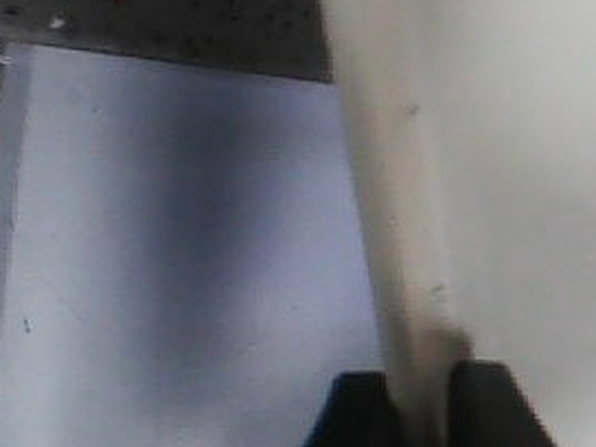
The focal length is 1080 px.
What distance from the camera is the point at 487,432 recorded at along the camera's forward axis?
0.099 m

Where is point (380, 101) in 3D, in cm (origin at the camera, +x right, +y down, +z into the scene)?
(0.9, -1.4, 12.4)

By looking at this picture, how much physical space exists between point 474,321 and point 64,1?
0.411ft

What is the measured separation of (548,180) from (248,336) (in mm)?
860

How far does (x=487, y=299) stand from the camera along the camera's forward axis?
0.129 meters

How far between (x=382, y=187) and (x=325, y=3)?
23mm

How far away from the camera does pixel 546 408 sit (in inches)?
5.23

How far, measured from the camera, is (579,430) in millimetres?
134

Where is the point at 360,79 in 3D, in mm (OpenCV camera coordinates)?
(7, -17, 124)

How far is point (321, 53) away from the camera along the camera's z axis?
22.3cm

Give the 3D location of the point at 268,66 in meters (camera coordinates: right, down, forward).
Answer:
(-0.006, -0.032, 0.223)

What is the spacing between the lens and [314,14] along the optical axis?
0.221 metres

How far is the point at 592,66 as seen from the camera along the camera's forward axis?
0.124m

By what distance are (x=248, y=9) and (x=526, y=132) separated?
0.107 m

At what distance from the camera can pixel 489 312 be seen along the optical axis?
0.130 m

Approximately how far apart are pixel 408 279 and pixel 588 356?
26mm

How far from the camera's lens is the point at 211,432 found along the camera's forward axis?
987 mm
